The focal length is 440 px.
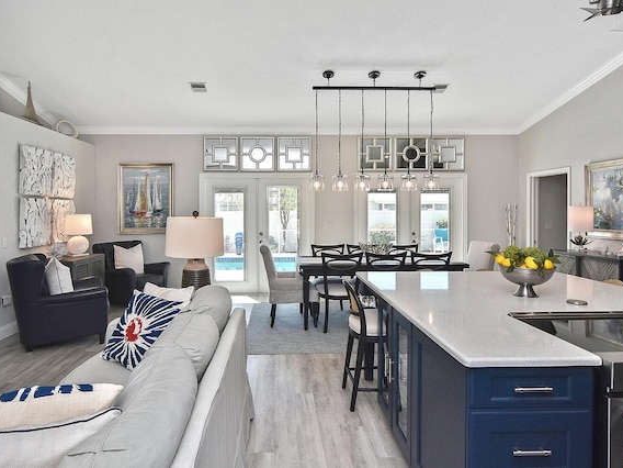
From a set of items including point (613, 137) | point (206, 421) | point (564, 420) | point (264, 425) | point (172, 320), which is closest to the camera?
point (206, 421)

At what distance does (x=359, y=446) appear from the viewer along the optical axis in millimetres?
2549

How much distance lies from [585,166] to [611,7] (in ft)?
11.9

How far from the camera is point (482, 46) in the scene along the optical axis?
15.4ft

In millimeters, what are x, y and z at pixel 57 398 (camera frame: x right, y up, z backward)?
(-662, -428, -1169)

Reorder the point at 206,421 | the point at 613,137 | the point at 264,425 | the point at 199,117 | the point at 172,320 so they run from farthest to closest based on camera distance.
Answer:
the point at 199,117 → the point at 613,137 → the point at 264,425 → the point at 172,320 → the point at 206,421

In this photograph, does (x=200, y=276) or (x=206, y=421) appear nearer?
(x=206, y=421)

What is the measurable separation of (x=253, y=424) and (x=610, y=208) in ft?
16.6

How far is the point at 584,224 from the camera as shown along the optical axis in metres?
5.35

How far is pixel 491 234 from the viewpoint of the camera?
7576 millimetres

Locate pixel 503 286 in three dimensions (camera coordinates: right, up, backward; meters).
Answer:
(1.28, -0.35, -2.91)

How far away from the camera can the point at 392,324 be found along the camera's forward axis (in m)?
2.51

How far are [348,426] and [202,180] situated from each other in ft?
17.9

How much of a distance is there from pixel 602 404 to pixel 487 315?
2.09ft

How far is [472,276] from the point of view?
3372 millimetres

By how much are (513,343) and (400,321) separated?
2.50ft

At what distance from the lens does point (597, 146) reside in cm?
560

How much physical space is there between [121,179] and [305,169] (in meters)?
3.02

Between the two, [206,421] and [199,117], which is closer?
[206,421]

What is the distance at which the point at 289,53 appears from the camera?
4840 mm

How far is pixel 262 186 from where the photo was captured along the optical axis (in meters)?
7.48

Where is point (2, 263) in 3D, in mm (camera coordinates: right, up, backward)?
(-3383, -319, -4926)

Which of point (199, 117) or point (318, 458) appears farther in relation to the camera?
point (199, 117)
